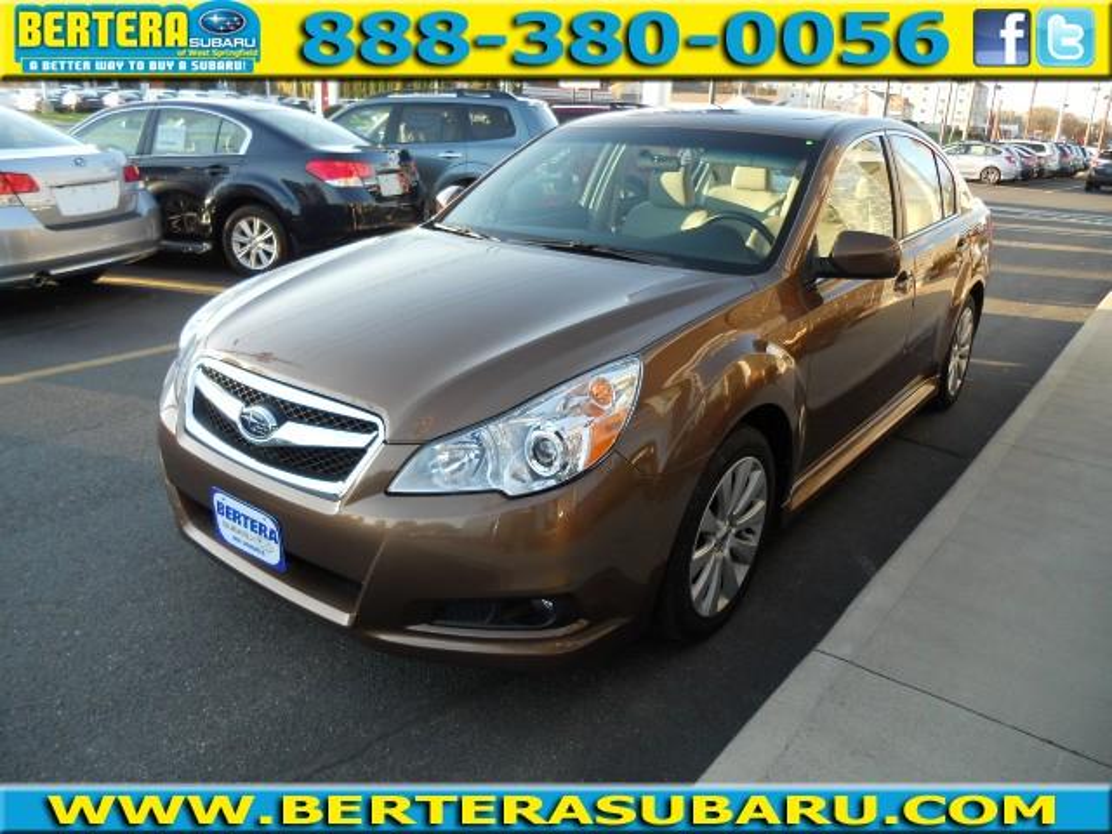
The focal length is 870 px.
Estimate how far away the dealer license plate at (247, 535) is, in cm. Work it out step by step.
Edge pixels: (213, 490), (282, 570)
Real size ≈ 26.9 cm
Size in the image = sqrt((282 - 213)^2 + (570 - 490)^2) = 106 px
Distance = focal length * real size / size in the image = 870 * 26.9 / 106 = 220.8 cm
